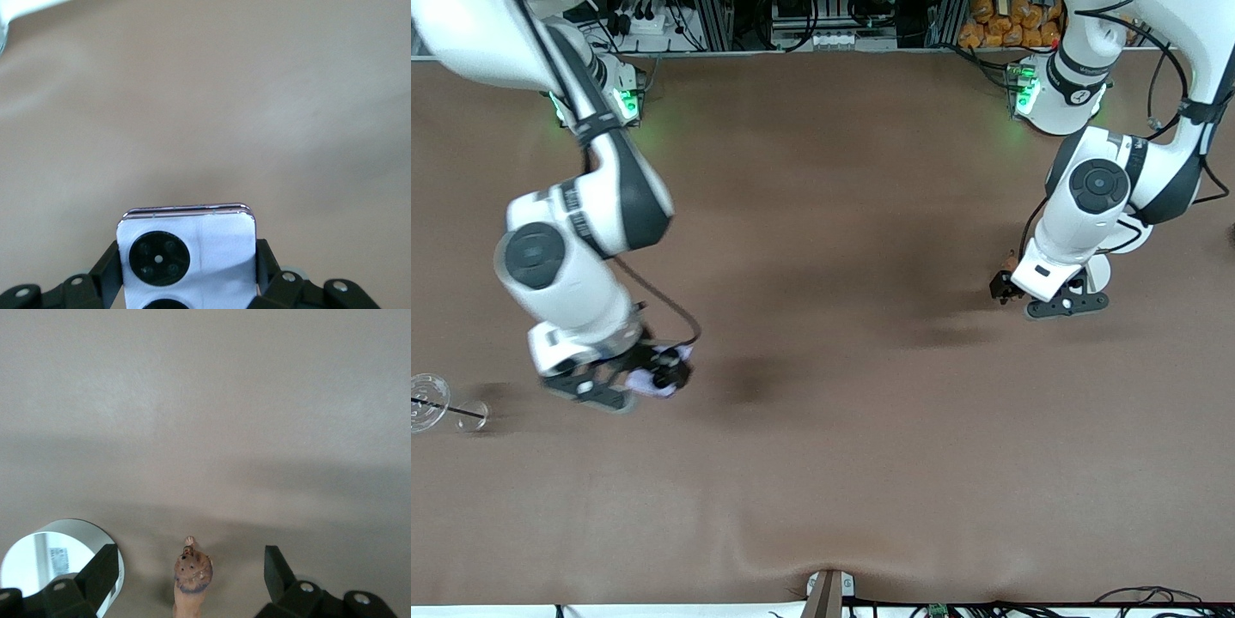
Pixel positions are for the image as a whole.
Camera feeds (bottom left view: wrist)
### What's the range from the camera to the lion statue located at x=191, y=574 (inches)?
Around 7.8 in.

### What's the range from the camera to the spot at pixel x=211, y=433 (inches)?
Around 9.9 in.

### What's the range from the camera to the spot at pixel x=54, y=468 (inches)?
Around 10.6 in.

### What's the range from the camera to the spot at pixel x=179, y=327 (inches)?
Around 9.5 in.

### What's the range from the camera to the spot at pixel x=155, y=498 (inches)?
Around 10.4 in.

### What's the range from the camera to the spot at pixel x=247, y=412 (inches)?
Around 9.7 in.

